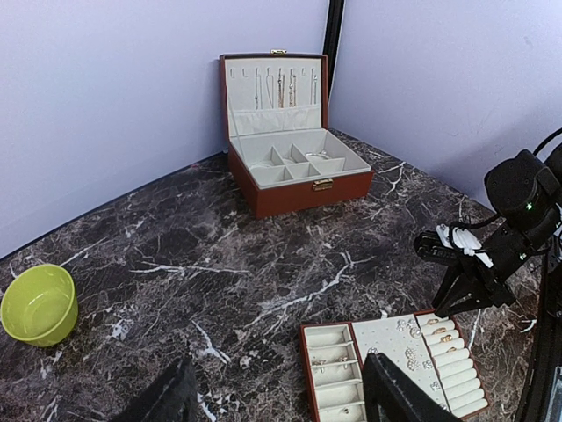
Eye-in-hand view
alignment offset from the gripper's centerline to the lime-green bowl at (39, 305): Left by 31.7 cm, down by 15.2 cm
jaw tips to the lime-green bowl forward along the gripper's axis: 16.5 cm
